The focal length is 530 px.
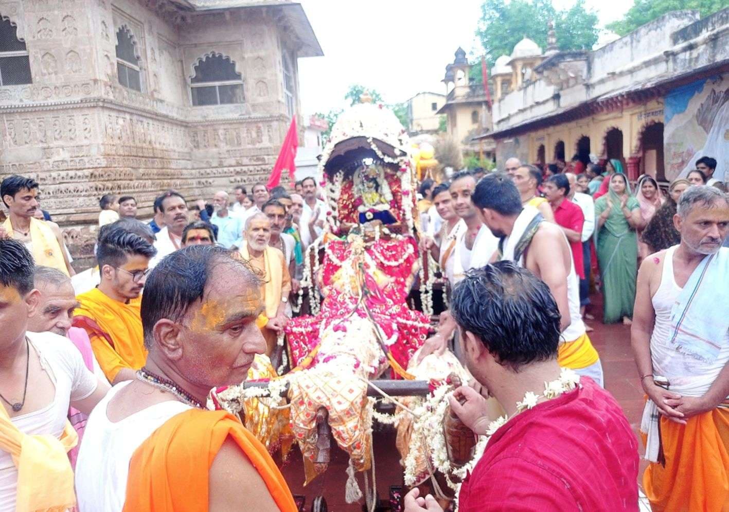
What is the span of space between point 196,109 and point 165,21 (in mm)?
2236

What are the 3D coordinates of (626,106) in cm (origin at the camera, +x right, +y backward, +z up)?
(590, -1205, 336)

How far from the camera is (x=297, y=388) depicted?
2.77m

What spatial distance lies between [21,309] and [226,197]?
22.3ft

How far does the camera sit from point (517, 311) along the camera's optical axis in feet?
4.83

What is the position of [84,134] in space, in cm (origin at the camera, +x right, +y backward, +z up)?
(-526, -1005, 228)

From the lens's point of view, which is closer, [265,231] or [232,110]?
[265,231]

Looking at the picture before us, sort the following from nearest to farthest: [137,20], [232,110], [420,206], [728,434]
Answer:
[728,434], [420,206], [137,20], [232,110]

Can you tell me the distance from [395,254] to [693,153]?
278 inches

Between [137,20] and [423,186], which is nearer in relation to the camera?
[423,186]

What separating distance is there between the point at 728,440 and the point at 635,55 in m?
12.3

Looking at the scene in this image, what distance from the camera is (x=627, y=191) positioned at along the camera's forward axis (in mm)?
6934

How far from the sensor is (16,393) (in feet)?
5.80

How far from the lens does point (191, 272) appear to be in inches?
52.1

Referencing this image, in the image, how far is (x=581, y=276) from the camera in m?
6.53

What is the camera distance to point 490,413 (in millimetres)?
1937

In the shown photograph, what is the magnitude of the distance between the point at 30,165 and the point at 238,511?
434 inches

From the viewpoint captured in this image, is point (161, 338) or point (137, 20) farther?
point (137, 20)

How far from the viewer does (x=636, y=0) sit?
35406 mm

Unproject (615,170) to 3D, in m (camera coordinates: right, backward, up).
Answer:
(5.87, -12.49, 2.00)

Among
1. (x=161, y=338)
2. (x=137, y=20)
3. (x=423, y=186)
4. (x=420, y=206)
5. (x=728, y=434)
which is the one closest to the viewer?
(x=161, y=338)

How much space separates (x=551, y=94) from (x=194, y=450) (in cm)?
1921

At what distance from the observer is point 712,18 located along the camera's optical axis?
362 inches
